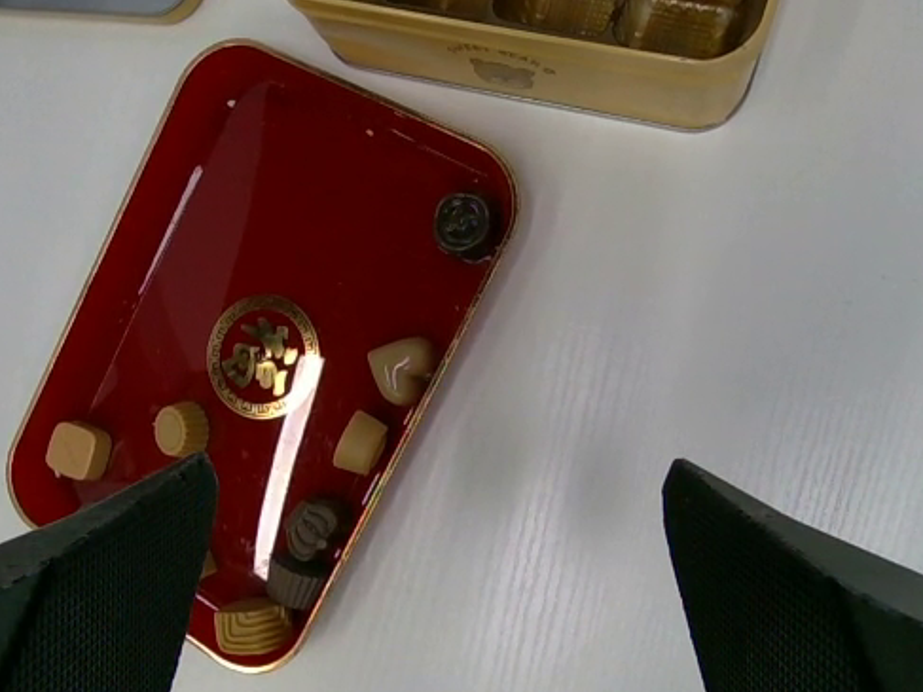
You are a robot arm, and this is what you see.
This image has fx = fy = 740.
Operator: How far forward is the gold tin @ [596, 74], measured from the fingertips along where the gripper points in inches? Roughly is fine. Answer in JSON.
Robot: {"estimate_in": 7}
Operator: How far forward is the red tray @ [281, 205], measured from the fingertips along where the gripper points in inches? Roughly is fine. Answer in JSON.
Robot: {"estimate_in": 7}
Operator: Sideways adjustment for the gold tin @ [596, 74] in inches? Roughly is fine. Answer in JSON. Count right as positive.
Robot: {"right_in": 2}
Operator: The red tray - right of the hand or not? Answer in JSON.
Robot: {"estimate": false}
